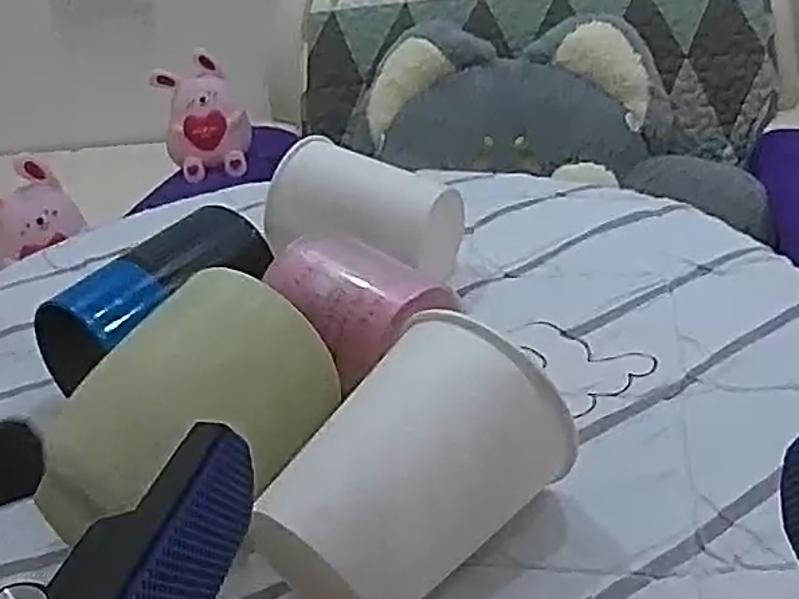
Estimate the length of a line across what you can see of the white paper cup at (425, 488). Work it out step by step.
Actual span ≈ 5.9 cm
Opposite edges: (345, 400), (479, 547)
Apparent span = √((479 − 345)² + (547 − 400)²) = 199 px
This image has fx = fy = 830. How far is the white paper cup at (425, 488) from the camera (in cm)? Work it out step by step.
Distance = focal length × actual span ÷ apparent span = 830 × 5.9 ÷ 199 = 24.6 cm
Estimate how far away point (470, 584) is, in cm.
23.9
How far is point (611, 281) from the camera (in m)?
0.409
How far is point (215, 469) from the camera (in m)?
0.103
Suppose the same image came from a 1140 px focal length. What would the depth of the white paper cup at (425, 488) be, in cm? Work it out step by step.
Distance = focal length × actual span ÷ apparent span = 1140 × 5.9 ÷ 199 = 33.8 cm
